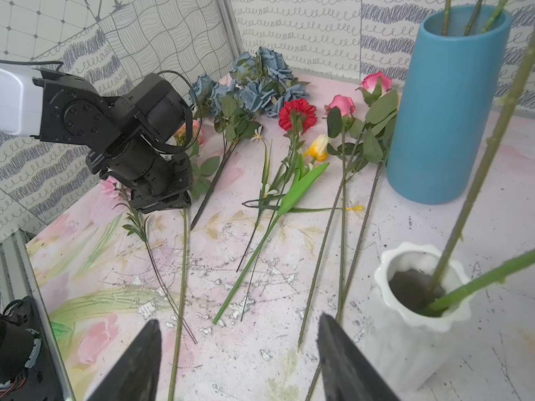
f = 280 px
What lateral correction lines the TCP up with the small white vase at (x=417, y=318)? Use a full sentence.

Lining my fingers up with the small white vase at (x=417, y=318) takes a sideways move of 10.2 centimetres right.

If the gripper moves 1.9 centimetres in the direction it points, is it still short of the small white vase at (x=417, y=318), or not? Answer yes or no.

Yes

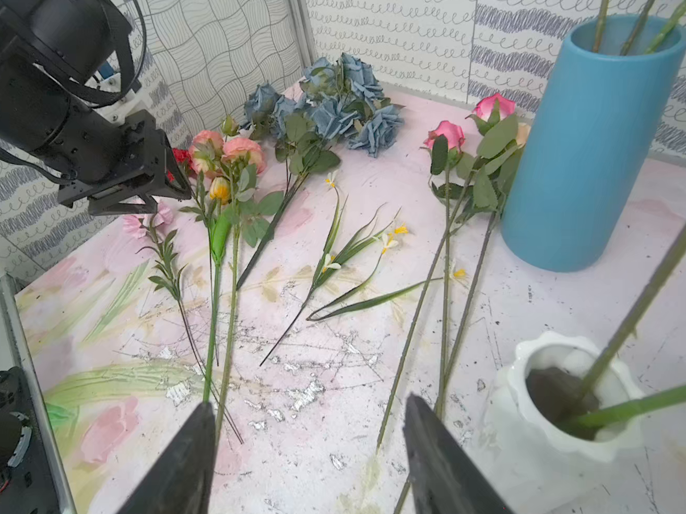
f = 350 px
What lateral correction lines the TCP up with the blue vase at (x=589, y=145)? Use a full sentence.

Lining my fingers up with the blue vase at (x=589, y=145) takes a sideways move of 22.0 centimetres right.

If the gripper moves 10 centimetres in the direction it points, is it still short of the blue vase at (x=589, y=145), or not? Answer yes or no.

Yes

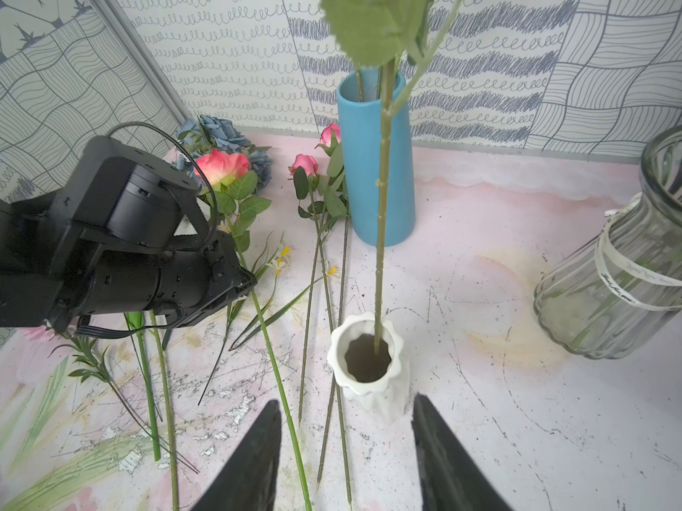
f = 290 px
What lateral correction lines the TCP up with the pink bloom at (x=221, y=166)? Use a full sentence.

Lining my fingers up with the pink bloom at (x=221, y=166) takes a sideways move of 15.3 centimetres left.

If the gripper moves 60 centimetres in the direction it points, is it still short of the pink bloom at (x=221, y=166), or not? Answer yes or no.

No

